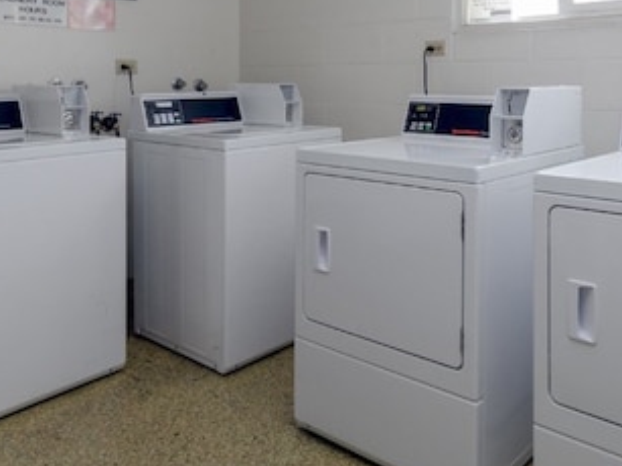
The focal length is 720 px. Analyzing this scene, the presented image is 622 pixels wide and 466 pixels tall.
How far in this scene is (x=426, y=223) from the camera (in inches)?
83.2

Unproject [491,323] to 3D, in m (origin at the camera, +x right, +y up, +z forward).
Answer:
(0.53, -0.26, 2.04)

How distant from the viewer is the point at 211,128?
3.68m

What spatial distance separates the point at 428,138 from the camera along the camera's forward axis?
8.93 ft

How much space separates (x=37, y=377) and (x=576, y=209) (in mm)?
2197

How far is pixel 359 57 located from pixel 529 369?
6.78ft

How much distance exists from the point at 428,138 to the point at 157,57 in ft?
6.48

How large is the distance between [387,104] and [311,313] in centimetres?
148

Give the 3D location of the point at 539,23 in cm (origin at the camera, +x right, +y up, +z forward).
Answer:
(98, 89, 295)

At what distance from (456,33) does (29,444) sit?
2442mm

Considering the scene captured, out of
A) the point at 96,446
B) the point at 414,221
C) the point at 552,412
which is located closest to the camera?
the point at 552,412

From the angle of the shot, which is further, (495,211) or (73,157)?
(73,157)

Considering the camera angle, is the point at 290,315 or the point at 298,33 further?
the point at 298,33

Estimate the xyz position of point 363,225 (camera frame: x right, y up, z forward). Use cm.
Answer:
(18, 2, 231)

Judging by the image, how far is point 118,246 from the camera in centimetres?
314

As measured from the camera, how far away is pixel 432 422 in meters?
2.16

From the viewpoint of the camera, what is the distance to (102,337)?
3.15 meters

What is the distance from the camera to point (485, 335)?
2025 millimetres

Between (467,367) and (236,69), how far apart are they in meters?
2.94

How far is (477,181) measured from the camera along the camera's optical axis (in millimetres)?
1976

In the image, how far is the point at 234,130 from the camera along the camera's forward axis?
143 inches

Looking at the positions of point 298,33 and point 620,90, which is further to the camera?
point 298,33

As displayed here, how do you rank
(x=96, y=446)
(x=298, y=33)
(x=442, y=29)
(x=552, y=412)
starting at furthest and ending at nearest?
(x=298, y=33) → (x=442, y=29) → (x=96, y=446) → (x=552, y=412)
